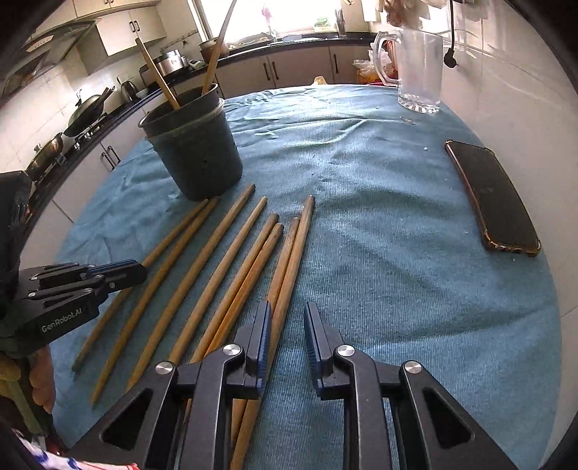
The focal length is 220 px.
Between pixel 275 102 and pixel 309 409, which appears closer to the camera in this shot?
pixel 309 409

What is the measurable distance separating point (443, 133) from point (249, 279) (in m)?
0.314

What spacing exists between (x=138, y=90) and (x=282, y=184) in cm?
198.1

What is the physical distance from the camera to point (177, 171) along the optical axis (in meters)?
0.185

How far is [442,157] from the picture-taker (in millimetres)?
190

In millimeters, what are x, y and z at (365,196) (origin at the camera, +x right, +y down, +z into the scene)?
(68, -45, 175)

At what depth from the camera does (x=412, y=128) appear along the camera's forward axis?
0.761 ft

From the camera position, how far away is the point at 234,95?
119.9cm

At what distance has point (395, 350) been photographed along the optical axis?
0.107 meters

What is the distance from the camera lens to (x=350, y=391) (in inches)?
2.45

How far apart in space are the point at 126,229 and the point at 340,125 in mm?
304

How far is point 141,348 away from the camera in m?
0.135

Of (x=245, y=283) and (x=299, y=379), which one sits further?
(x=245, y=283)

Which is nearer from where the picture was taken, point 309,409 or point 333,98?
point 309,409

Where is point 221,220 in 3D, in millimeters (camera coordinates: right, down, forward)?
(-58, -27, 194)

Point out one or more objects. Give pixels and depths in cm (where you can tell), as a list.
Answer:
- black perforated holder (199, 158): 17.6 cm
- clear glass mug (421, 68)
- dark phone (494, 195)

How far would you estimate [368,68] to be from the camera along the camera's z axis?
2.495 feet

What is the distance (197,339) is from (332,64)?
1.433 m
